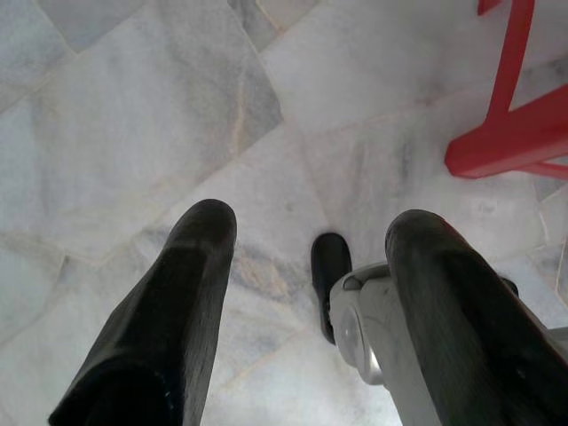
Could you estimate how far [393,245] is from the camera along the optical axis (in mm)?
101

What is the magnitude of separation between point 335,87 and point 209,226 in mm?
610

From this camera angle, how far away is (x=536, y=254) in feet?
2.111

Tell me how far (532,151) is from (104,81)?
703mm

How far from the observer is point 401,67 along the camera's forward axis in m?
0.642

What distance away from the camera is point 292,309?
2.121ft

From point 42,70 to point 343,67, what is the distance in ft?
1.820

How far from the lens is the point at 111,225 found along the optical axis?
0.658m

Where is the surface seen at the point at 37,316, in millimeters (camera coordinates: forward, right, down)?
(663, -465, 193)

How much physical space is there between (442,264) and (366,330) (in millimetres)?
207

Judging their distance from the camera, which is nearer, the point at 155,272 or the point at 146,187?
the point at 155,272

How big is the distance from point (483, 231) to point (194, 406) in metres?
0.681

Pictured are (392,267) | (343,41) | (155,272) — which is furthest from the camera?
(343,41)

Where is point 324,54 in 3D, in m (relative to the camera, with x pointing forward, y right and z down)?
(0.645, 0.064, -0.283)

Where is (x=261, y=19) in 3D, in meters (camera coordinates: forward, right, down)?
(0.647, -0.049, -0.349)

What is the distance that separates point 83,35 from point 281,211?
0.487 meters

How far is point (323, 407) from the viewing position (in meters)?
0.646

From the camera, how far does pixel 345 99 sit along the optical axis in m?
0.644

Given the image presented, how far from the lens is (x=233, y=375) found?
2.130ft

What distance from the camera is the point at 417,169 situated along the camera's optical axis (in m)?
0.643

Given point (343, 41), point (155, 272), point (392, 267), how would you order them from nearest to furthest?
point (155, 272)
point (392, 267)
point (343, 41)

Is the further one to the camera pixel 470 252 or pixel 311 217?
pixel 311 217

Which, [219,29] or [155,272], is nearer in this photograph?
[155,272]
